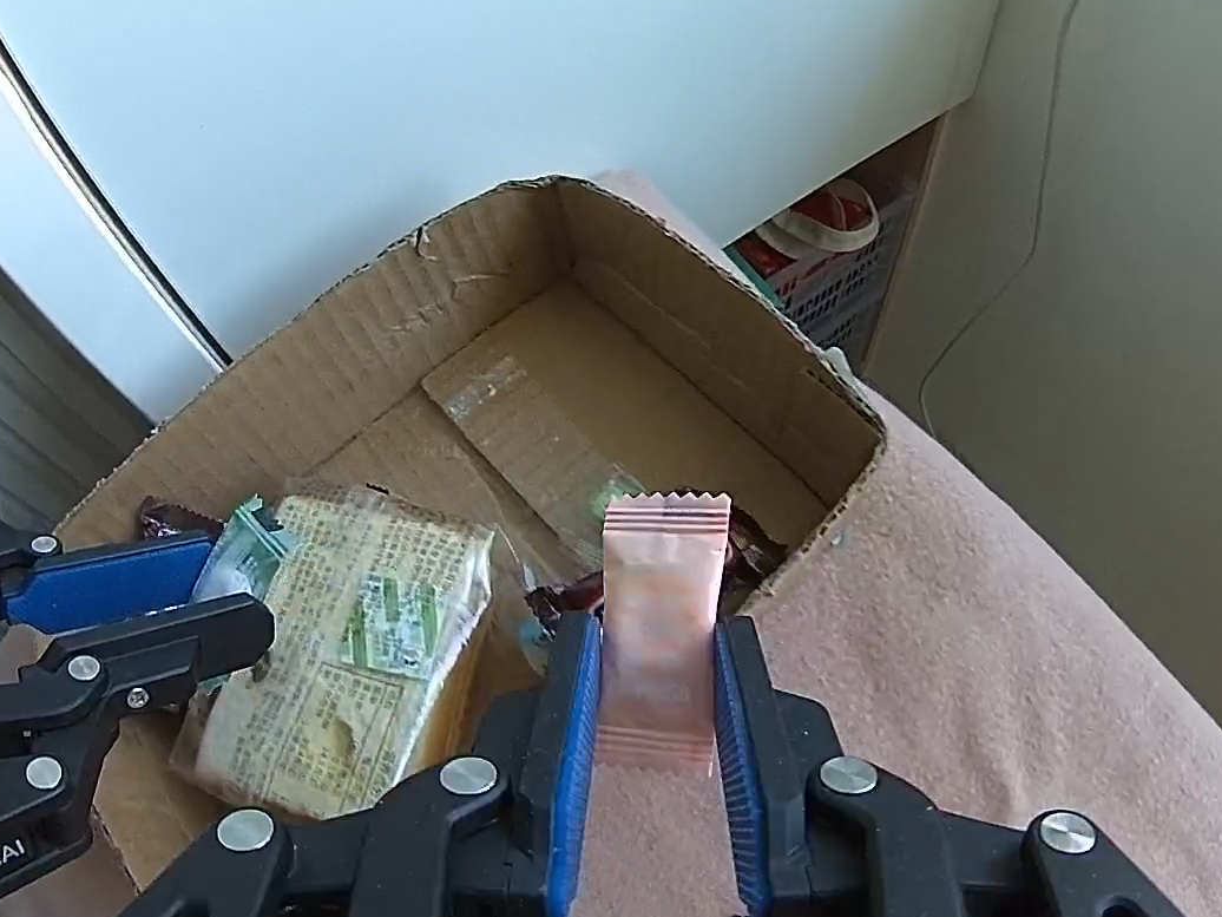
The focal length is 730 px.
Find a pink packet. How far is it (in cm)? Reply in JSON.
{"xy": [663, 588], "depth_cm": 11.8}
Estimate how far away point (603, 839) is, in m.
0.203
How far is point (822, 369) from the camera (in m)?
0.205
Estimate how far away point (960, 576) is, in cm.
23.3
